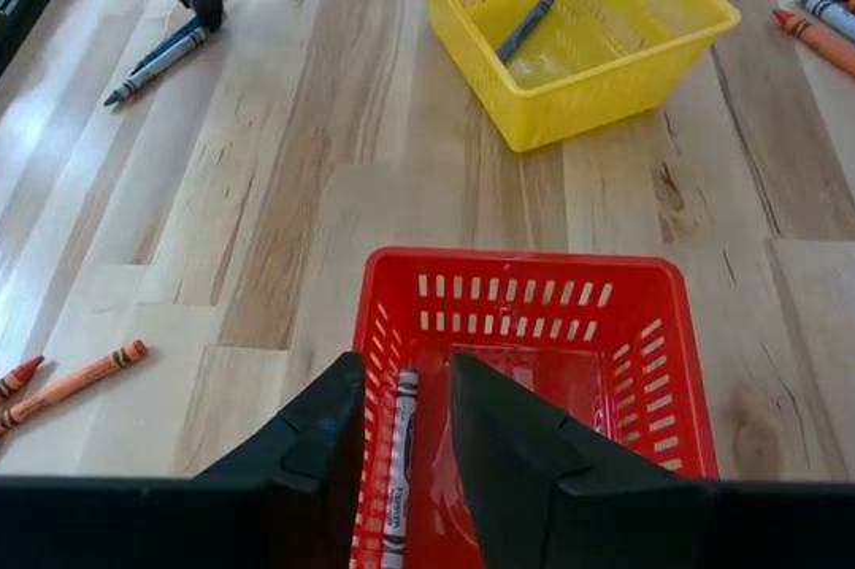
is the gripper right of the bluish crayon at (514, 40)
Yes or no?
No
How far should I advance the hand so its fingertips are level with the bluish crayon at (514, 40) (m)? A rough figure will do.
I'd say 0.26 m.
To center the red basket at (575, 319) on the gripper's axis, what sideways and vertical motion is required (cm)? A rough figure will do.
Aligning the claw with the red basket at (575, 319) in the tool frame takes 8 cm to the right and 3 cm down.
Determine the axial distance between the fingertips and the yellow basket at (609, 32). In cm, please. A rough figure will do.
25 cm along the approach axis.
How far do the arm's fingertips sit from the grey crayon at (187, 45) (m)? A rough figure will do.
0.35 m.
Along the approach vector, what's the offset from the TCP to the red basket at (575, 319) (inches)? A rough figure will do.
Roughly 4 in.
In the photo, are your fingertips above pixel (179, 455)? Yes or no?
Yes.
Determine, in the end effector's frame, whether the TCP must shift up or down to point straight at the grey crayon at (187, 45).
For pointing at the grey crayon at (187, 45), the required vertical shift in the end effector's frame is up.
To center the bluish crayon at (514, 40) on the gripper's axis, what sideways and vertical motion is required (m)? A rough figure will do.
The alignment correction needed for the bluish crayon at (514, 40) in the end effector's frame is 0.08 m to the right and 0.09 m up.
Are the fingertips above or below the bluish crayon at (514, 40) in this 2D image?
The fingertips appear below the bluish crayon at (514, 40) in the 2D image.
